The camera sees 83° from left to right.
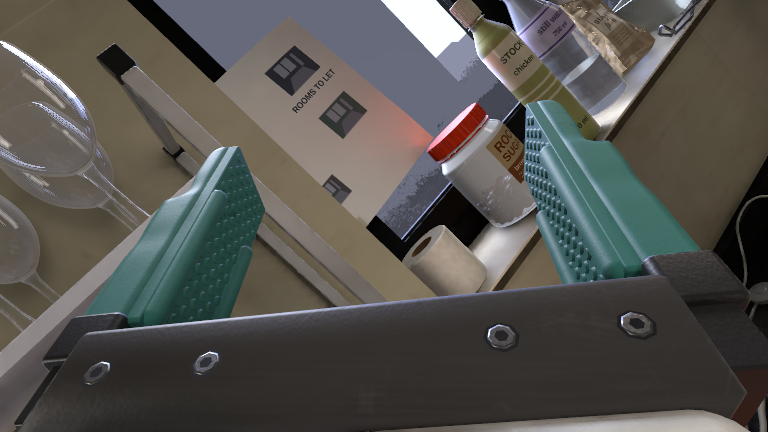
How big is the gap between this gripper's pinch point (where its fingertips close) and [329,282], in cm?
32.9

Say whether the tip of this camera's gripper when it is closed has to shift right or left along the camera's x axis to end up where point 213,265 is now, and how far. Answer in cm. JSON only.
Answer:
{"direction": "left", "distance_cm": 4.8}

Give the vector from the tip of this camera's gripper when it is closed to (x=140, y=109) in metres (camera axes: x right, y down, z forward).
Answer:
(-0.165, -0.053, 0.145)

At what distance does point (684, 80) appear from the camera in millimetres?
649

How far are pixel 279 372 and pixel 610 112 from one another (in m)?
0.692

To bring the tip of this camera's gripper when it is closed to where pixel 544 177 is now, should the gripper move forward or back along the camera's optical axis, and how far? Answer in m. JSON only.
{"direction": "back", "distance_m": 0.028}

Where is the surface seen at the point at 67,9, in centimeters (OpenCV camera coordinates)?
(-30.5, -19.9, 42.3)

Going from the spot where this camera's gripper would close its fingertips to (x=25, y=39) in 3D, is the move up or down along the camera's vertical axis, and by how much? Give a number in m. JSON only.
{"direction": "up", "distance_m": 0.146}

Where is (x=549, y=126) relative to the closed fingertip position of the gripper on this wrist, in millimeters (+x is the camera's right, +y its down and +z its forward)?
(47, -6, -28)

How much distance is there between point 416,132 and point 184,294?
601 millimetres

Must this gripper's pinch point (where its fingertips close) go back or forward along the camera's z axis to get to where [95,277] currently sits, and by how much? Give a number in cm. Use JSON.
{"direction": "forward", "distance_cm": 7.5}

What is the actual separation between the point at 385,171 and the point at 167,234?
1.792 ft

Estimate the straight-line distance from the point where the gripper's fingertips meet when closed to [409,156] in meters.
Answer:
0.522

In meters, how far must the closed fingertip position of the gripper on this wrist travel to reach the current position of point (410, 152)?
0.525

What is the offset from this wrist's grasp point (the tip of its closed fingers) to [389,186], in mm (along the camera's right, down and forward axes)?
(8, -24, 496)

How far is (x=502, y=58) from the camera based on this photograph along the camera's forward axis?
0.589 meters

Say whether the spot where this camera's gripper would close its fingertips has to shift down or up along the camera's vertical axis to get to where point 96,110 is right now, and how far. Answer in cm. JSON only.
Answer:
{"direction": "up", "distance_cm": 8.2}

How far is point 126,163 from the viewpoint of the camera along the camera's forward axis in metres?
0.421

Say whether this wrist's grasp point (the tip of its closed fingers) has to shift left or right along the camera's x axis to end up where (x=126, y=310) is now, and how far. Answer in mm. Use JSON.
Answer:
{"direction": "left", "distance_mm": 54}

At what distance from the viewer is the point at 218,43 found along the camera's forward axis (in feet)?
109.172
